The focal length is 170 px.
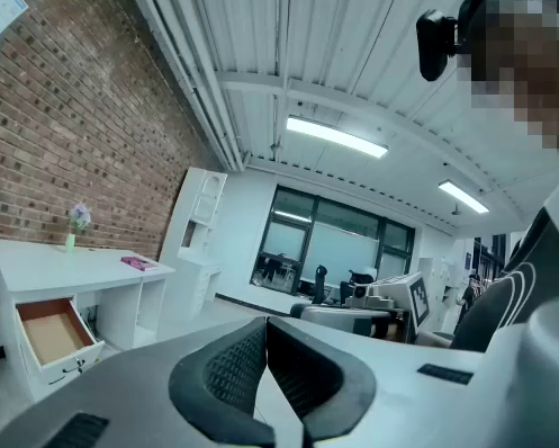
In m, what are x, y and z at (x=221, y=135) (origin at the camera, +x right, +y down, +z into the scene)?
(-0.911, -1.425, 2.473)

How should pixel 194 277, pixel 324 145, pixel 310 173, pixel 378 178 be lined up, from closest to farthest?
pixel 194 277 < pixel 324 145 < pixel 378 178 < pixel 310 173

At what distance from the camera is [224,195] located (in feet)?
12.063

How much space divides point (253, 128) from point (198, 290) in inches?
110.38

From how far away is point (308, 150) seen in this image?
3.105 m

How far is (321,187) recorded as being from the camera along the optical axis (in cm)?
384.4

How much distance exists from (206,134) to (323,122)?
186.9 centimetres

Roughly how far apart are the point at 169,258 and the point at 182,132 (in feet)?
5.621

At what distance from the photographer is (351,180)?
12.233ft

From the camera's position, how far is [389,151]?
2.448 meters

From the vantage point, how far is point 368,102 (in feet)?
5.728

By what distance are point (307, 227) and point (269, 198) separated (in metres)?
1.129

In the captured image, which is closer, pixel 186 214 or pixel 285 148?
pixel 186 214

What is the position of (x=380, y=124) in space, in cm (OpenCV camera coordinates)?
(125.5, -123.4, 180.6)

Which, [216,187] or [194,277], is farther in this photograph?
[216,187]

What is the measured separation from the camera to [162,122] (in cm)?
150.5

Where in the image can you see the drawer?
(54, 333)

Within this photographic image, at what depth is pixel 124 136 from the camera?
3.563 ft
